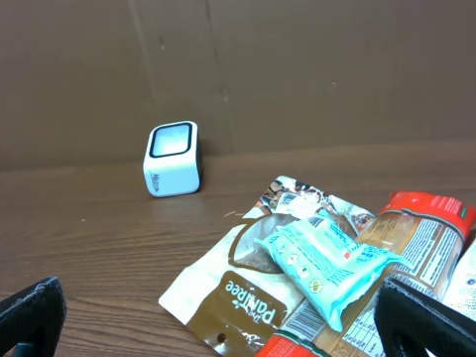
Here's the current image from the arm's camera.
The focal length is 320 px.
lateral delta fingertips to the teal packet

right 3.7in

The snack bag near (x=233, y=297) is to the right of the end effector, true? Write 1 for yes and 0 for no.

1

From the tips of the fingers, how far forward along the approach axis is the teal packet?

5.4in

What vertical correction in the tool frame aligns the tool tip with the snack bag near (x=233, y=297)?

down 5.8in

